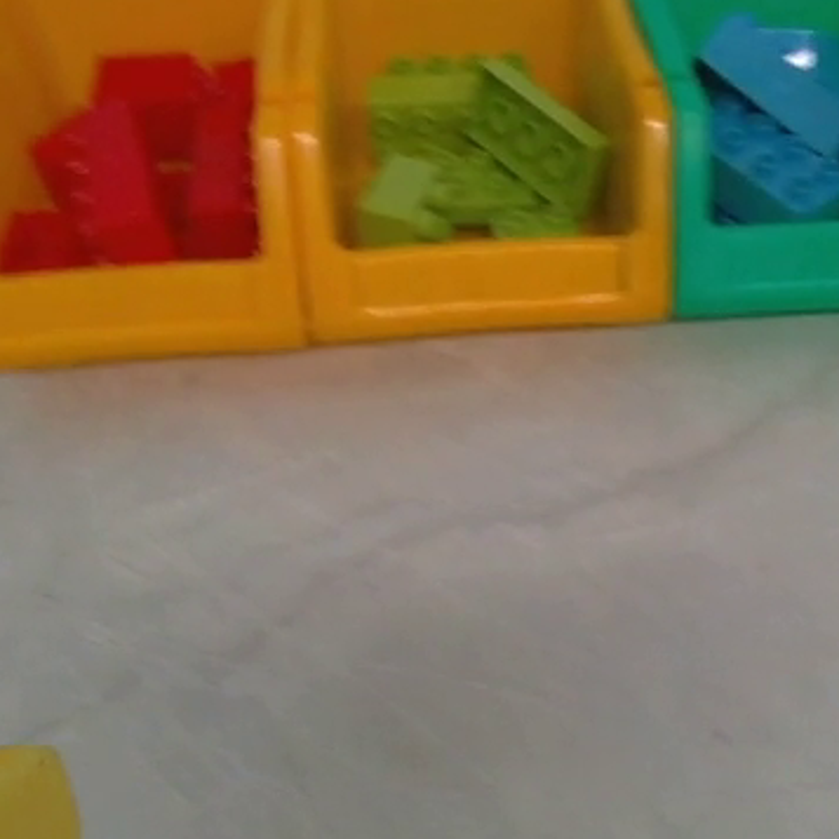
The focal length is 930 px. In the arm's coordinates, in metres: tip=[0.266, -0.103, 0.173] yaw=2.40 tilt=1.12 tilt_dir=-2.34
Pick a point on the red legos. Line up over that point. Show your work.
Red legos: pixel (142, 172)
Going straight down, the gripper lands: below the picture
Error right in the picture ≈ -0.123 m
Error up in the picture ≈ 0.230 m
Picture right, in the arm's axes = (cos(yaw), sin(yaw)) = (cos(2.40), sin(2.40)) = (-0.737, 0.675)
Picture up, in the arm's axes = (-sin(yaw), cos(yaw)) = (-0.675, -0.737)
Move = error right * picture right + error up * picture up = -0.123 * (-0.737, 0.675) + 0.230 * (-0.675, -0.737) = (-0.065, -0.253) m
Target = tip + move = (0.266, -0.103) + (-0.065, -0.253) = (0.201, -0.356) m
Length of the move = sqrt((-0.065)^2 + (-0.253)^2) = 0.261 m
Lined up already (within 0.02 m)? 0.261 >= 0.02, so no
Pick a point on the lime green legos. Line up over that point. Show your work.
Lime green legos: pixel (471, 153)
Going straight down, the gripper lands: below the picture
Error right in the picture ≈ -0.016 m
Error up in the picture ≈ 0.299 m
Picture right, in the arm's axes = (cos(yaw), sin(yaw)) = (cos(2.40), sin(2.40)) = (-0.737, 0.675)
Picture up, in the arm's axes = (-sin(yaw), cos(yaw)) = (-0.675, -0.737)
Move = error right * picture right + error up * picture up = -0.016 * (-0.737, 0.675) + 0.299 * (-0.675, -0.737) = (-0.190, -0.231) m
Target = tip + move = (0.266, -0.103) + (-0.190, -0.231) = (0.076, -0.334) m
Length of the move = sqrt((-0.190)^2 + (-0.231)^2) = 0.299 m
Lined up already (within 0.02 m)? 0.299 >= 0.02, so no
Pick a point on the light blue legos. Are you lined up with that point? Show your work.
Light blue legos: pixel (800, 116)
Going straight down, the gripper lands: below the picture
Error right in the picture ≈ 0.105 m
Error up in the picture ≈ 0.275 m
Picture right, in the arm's axes = (cos(yaw), sin(yaw)) = (cos(2.40), sin(2.40)) = (-0.737, 0.675)
Picture up, in the arm's axes = (-sin(yaw), cos(yaw)) = (-0.675, -0.737)
Move = error right * picture right + error up * picture up = 0.105 * (-0.737, 0.675) + 0.275 * (-0.675, -0.737) = (-0.263, -0.132) m
Target = tip + move = (0.266, -0.103) + (-0.263, -0.132) = (0.003, -0.235) m
Length of the move = sqrt((-0.263)^2 + (-0.132)^2) = 0.294 m
Lined up (within 0.02 m)? 0.294 >= 0.02, so no
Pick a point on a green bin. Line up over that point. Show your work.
Green bin: pixel (823, 269)
Going straight down, the gripper lands: below the picture
Error right in the picture ≈ 0.106 m
Error up in the picture ≈ 0.213 m
Picture right, in the arm's axes = (cos(yaw), sin(yaw)) = (cos(2.40), sin(2.40)) = (-0.737, 0.675)
Picture up, in the arm's axes = (-sin(yaw), cos(yaw)) = (-0.675, -0.737)
Move = error right * picture right + error up * picture up = 0.106 * (-0.737, 0.675) + 0.213 * (-0.675, -0.737) = (-0.222, -0.085) m
Target = tip + move = (0.266, -0.103) + (-0.222, -0.085) = (0.044, -0.188) m
Length of the move = sqrt((-0.222)^2 + (-0.085)^2) = 0.238 m
Lined up already (within 0.02 m)? 0.238 >= 0.02, so no
